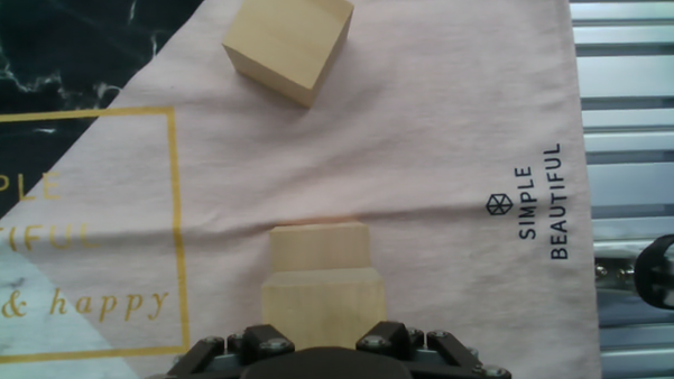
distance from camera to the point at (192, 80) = 0.358m
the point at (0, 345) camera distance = 0.347m
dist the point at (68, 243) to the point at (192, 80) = 0.142m
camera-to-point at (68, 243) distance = 0.350m
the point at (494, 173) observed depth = 0.365m
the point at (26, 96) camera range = 0.352m
